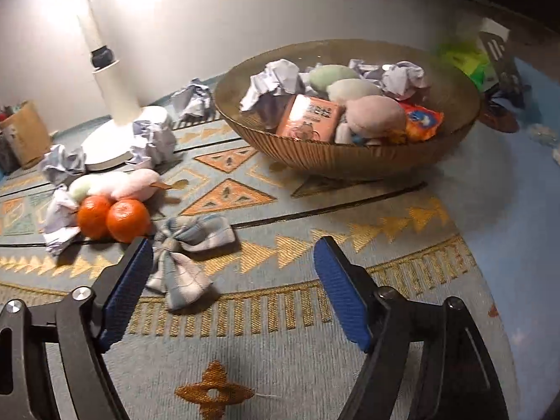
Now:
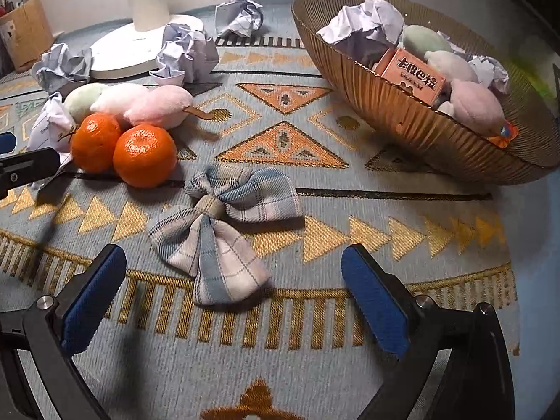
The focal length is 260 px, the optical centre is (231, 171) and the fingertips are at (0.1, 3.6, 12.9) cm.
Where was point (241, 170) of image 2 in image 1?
[191, 218]
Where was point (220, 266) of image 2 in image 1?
[178, 280]
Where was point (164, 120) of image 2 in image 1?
[138, 194]
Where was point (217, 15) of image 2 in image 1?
[175, 103]
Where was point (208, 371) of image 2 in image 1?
[178, 357]
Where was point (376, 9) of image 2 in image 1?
[273, 71]
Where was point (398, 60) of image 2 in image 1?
[298, 105]
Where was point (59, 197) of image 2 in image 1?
[73, 259]
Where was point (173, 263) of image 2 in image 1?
[150, 286]
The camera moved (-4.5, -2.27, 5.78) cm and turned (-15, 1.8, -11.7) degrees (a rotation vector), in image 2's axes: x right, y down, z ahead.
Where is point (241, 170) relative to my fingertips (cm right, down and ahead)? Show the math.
Same point in image 1: (191, 218)
Lens distortion: small
With the camera's turn undone = (191, 218) rotated by (15, -1.8, 11.7) degrees = (181, 140)
Parallax in x = 181 - 241 = -60 px
Pixels from centre = 181 - 231 = -50 px
Depth = (focal length * move right - pixels from centre * move ahead) / parallax = (260 * (-4.5) - (-50) * 5.78) / (-60) = (-1170 - (-289)) / (-60) = -881 / (-60) = 14.7 cm
Right of the camera = (x - centre x) * depth / focal length = (241 - 231) * 14.7 / 260 = 0.6 cm
Down from the camera = (y - centre y) * depth / focal length = (170 - 171) * 14.7 / 260 = -0.1 cm
Offset = (right, down, depth) - fingertips = (0.6, -0.1, 14.7) - (0.1, 3.6, 12.9) = (0.5, -3.7, 1.8) cm
Is that point where the fingertips would close? no
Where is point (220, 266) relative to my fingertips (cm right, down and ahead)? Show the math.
Same point in image 1: (178, 280)
Lens distortion: too large to triangulate
Depth: about 11.0 cm
Right of the camera: about -0.5 cm
Down from the camera: about 4.2 cm
Offset = (right, down, depth) - fingertips = (-0.5, 4.2, 11.0) - (0.1, 3.6, 12.9) = (-0.6, 0.6, -1.9) cm
Is that point where the fingertips would close? yes
